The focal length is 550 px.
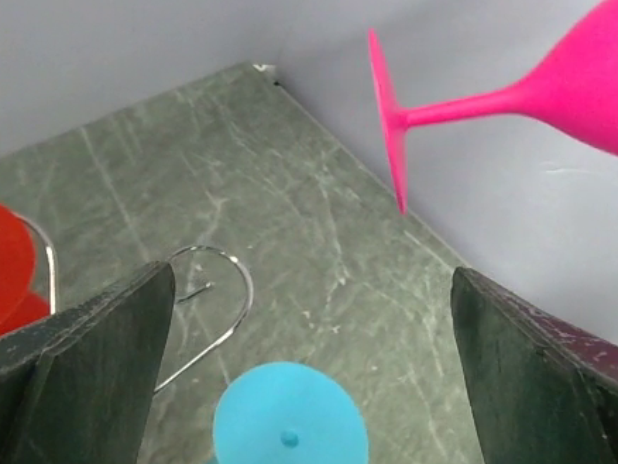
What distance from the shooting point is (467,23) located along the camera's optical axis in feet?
2.371

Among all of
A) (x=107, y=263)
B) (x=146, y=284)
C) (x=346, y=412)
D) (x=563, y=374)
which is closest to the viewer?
(x=563, y=374)

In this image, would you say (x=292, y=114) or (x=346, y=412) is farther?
(x=292, y=114)

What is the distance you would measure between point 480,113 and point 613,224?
0.631 meters

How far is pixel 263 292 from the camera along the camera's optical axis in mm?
697

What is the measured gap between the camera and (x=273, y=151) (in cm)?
83.8

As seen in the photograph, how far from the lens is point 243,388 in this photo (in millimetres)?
270

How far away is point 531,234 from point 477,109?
66.9 centimetres

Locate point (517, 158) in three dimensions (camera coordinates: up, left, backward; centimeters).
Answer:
(10.4, -29.4, -77.2)

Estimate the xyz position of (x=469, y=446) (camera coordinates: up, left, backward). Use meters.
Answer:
(-0.264, -0.197, -0.687)

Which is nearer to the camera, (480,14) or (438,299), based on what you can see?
(480,14)

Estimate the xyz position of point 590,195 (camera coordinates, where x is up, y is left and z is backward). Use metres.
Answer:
(0.049, -0.379, -0.732)

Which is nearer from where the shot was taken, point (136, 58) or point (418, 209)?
point (136, 58)

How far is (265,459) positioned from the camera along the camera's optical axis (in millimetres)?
253

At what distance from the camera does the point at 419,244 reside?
84.6cm

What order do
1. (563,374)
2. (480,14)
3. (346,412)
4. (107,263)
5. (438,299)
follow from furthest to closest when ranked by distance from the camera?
(438,299) → (480,14) → (107,263) → (346,412) → (563,374)

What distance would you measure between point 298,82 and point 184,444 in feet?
2.044

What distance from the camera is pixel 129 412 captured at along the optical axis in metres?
0.118

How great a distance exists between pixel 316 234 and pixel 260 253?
94 millimetres

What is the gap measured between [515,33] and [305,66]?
36.1cm

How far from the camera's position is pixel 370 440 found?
2.110 feet

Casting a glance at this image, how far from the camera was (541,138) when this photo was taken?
73.7cm

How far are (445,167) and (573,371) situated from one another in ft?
2.627
